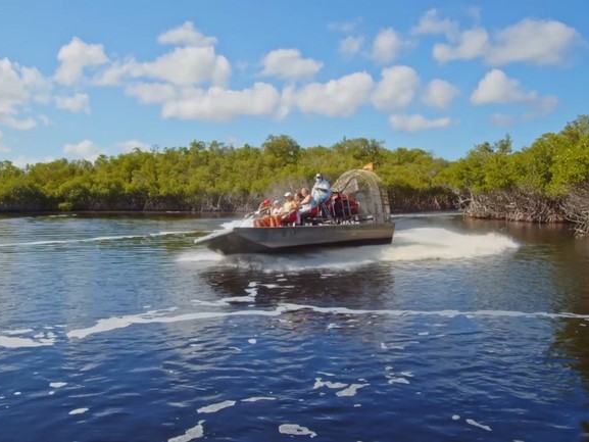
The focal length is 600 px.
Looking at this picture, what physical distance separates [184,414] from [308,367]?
3462 millimetres

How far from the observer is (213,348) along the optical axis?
14.2 metres

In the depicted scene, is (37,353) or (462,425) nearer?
(462,425)

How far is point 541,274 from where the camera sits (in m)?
26.5

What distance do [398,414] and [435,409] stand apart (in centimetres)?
70

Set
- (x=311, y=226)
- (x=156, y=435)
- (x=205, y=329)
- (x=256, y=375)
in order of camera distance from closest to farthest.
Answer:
1. (x=156, y=435)
2. (x=256, y=375)
3. (x=205, y=329)
4. (x=311, y=226)

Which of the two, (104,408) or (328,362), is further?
(328,362)

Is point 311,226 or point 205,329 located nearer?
point 205,329

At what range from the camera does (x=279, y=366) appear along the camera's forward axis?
1290 cm

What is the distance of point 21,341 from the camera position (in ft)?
48.5

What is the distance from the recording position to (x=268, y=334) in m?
15.7

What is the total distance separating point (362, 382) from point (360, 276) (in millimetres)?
13594

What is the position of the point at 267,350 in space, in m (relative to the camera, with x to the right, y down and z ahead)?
(-0.63, 3.07, 14.13)

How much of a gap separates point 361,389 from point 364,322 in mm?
5615

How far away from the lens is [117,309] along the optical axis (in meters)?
18.8

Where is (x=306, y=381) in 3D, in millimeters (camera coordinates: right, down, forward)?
(240, 3199, 11941)

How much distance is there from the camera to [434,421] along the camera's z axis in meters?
10.0

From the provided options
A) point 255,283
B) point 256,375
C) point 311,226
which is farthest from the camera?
point 311,226

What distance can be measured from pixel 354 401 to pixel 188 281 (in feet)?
47.7

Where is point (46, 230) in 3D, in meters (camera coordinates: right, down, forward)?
(-24.37, 0.91, 57.53)

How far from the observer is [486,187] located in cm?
7327

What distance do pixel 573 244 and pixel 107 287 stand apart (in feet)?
102

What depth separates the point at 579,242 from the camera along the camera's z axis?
41980 mm
